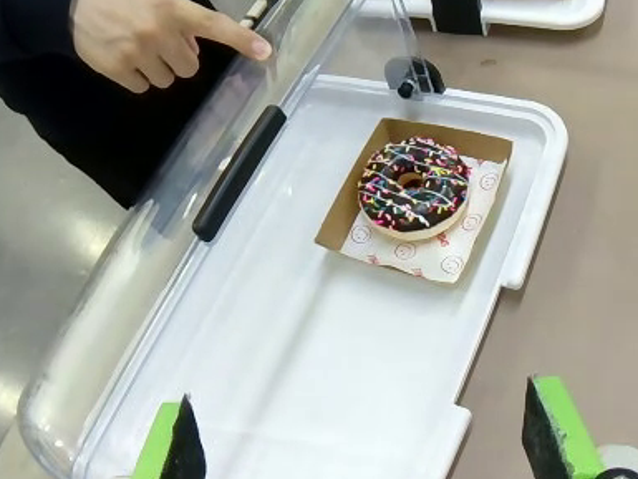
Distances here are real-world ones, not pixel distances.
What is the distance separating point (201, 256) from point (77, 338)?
0.100 meters

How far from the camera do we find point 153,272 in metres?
0.349

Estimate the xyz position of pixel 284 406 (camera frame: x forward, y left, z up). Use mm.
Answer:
(469, 29, -134)

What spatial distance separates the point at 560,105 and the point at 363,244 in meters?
0.234

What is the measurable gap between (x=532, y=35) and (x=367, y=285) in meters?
0.328

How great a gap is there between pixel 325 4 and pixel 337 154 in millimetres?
184

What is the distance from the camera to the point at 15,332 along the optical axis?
1.952 meters

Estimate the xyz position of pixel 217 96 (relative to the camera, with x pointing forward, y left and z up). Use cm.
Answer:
(42.1, 7.4, 10.2)

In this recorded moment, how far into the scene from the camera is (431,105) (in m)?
0.549

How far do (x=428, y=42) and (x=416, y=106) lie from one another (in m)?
0.118

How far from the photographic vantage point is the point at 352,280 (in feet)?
1.663

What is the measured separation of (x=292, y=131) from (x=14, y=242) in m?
1.990

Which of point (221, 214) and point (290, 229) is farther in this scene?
point (290, 229)

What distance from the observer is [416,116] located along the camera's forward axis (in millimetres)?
561

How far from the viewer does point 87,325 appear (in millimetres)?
354

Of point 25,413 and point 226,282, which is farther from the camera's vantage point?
point 226,282

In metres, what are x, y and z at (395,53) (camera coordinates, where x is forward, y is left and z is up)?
(0.520, -0.068, 0.167)

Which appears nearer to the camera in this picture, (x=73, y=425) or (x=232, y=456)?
(x=73, y=425)

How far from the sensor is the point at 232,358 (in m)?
0.506

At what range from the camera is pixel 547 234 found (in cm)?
47.0

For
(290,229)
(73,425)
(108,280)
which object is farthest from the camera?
(290,229)

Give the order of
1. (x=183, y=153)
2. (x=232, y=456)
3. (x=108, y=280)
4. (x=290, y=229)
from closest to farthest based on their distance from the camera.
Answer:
1. (x=108, y=280)
2. (x=183, y=153)
3. (x=232, y=456)
4. (x=290, y=229)

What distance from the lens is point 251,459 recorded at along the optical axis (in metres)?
0.453
